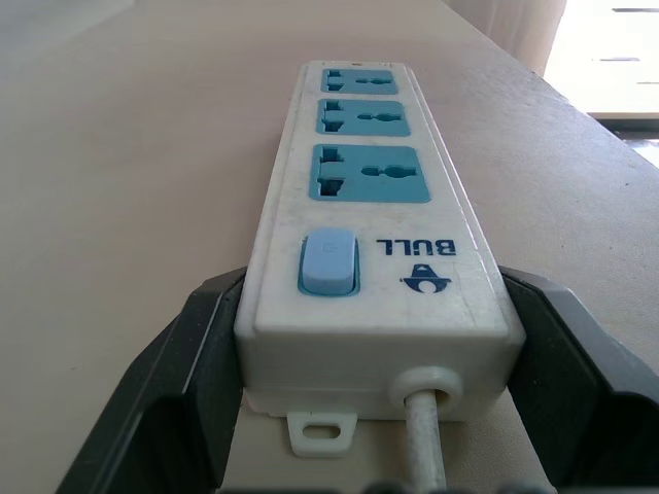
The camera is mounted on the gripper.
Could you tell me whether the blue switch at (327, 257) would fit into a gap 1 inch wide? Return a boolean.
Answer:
True
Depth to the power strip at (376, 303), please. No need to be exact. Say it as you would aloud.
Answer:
Three inches.
